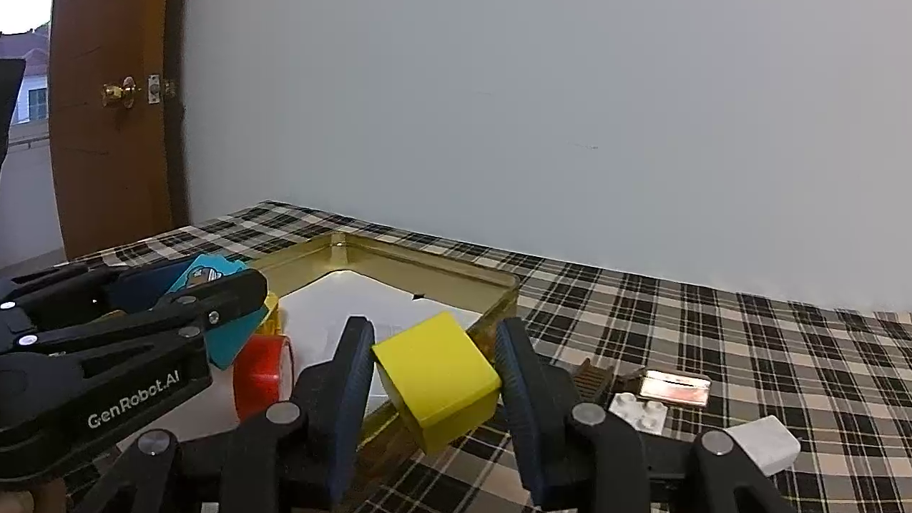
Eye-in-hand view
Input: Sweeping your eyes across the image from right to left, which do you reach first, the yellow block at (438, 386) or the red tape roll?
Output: the yellow block
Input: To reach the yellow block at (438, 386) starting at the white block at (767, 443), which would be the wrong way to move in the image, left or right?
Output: right
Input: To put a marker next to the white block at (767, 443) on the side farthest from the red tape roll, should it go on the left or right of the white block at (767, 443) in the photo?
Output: right
